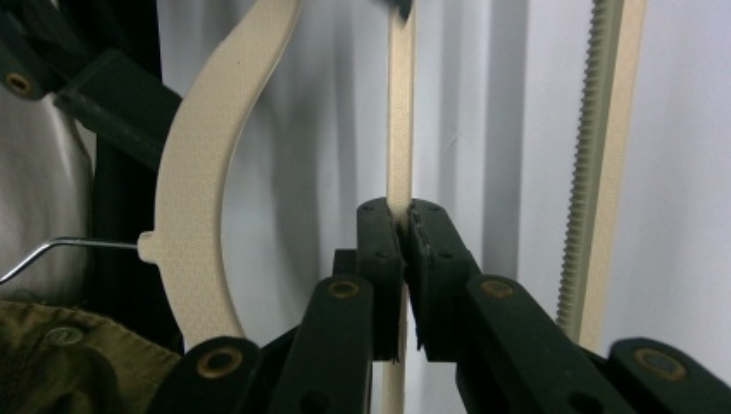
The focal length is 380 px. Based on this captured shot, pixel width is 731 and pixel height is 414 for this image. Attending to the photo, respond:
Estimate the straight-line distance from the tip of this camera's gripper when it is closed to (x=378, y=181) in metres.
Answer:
0.037

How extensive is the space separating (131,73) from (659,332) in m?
0.195

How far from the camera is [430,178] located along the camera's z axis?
142mm

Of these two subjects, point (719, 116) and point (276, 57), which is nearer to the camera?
point (276, 57)

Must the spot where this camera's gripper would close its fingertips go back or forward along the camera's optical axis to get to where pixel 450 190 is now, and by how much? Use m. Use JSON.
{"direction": "forward", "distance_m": 0.029}

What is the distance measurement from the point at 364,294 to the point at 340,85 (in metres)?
0.098

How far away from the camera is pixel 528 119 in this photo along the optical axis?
13.4 centimetres

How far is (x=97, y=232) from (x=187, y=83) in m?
0.105

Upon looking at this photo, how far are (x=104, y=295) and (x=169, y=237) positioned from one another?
5.65 inches

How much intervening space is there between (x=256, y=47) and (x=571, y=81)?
110 mm

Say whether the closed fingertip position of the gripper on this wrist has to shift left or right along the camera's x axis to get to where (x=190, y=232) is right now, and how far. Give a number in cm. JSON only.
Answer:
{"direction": "left", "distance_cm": 5.2}

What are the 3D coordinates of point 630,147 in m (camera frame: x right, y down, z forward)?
(0.093, -0.021, 0.130)

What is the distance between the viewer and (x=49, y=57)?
101mm

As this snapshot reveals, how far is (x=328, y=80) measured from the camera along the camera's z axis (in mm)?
144

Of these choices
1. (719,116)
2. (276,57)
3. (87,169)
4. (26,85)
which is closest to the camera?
(276,57)

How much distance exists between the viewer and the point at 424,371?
0.148 metres

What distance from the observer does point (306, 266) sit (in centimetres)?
15.3

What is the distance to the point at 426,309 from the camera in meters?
0.075

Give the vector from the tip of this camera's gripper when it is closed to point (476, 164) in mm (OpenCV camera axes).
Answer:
(33, -22, 26)

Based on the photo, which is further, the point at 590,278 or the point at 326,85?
the point at 326,85

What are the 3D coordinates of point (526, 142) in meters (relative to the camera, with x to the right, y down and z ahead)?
(0.058, -0.023, 0.135)

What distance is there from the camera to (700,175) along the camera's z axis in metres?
0.128

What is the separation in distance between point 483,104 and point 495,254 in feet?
0.183

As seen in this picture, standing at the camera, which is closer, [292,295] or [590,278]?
[590,278]

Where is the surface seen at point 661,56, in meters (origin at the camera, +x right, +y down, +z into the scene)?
(0.100, -0.051, 0.126)

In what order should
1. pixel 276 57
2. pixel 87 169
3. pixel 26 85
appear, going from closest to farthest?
pixel 276 57 → pixel 26 85 → pixel 87 169

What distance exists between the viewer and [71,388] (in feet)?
0.617
